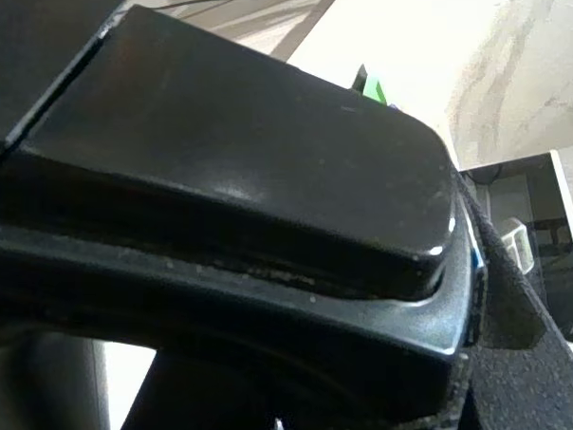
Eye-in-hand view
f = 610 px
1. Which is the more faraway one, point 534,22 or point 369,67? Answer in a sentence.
Given point 534,22 and point 369,67, the farther one from the lens is point 534,22.
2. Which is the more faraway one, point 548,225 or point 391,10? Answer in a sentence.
Given point 548,225 and point 391,10, the farther one from the lens is point 391,10.
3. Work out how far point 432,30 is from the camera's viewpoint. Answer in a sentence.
In camera coordinates, point 432,30 has a depth of 143 cm.
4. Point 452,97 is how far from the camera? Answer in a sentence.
Point 452,97 has a depth from the camera of 150 cm.
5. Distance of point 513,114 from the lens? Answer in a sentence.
From the viewpoint of this photo, point 513,114 is 149 cm away.
